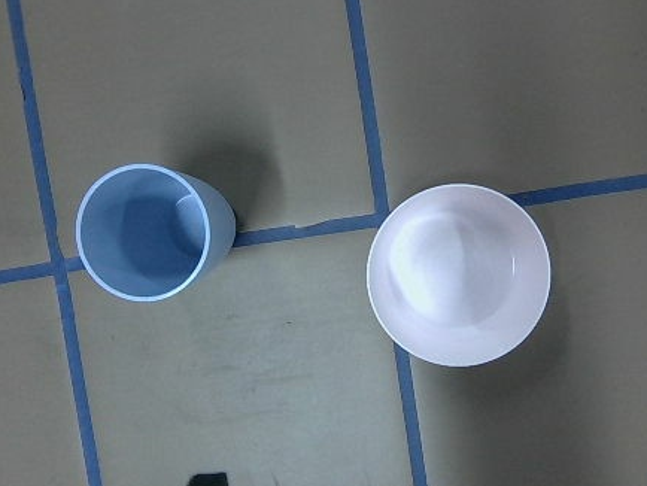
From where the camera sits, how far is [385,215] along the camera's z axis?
49.2 cm

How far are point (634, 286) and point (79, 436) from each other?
420 mm

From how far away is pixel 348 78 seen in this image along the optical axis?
487 mm

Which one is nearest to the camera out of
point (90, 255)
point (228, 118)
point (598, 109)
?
point (90, 255)

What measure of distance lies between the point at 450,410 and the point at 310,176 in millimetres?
197

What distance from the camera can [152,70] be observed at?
0.505 meters

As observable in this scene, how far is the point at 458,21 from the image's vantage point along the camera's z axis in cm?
47.4

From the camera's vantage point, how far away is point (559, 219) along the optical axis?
476 mm

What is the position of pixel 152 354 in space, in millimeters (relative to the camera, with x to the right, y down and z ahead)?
(-125, 82, 522)

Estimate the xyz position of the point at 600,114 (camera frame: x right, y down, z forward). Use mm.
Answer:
(192, -90, 467)

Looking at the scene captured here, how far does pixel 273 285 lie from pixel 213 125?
122 millimetres

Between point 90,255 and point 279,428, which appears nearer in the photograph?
point 90,255

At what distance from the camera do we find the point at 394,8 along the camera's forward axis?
0.479 m

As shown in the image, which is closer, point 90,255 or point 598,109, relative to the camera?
point 90,255

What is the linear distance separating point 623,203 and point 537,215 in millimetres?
61

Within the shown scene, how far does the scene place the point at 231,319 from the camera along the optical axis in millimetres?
513

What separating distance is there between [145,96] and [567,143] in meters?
0.302

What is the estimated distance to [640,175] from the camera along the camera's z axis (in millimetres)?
466

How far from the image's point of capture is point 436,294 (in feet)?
1.605

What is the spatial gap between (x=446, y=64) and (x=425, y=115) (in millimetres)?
38

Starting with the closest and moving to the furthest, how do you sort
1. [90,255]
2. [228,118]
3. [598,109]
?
1. [90,255]
2. [598,109]
3. [228,118]

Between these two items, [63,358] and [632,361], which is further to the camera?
[63,358]

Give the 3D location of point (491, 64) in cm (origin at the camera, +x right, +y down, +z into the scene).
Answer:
(11.7, -12.5, 47.4)
